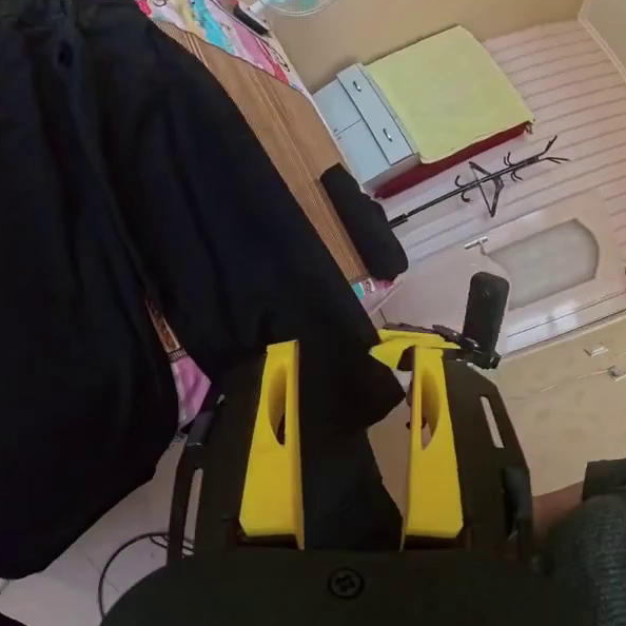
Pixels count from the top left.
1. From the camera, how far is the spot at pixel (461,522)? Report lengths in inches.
2.0 inches
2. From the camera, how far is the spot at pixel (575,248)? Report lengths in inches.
66.3 inches
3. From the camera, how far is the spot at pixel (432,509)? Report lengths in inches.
2.2 inches
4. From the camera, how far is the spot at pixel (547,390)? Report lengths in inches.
37.2 inches
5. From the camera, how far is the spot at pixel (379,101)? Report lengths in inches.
67.5 inches
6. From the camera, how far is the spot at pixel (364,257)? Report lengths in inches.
33.1 inches
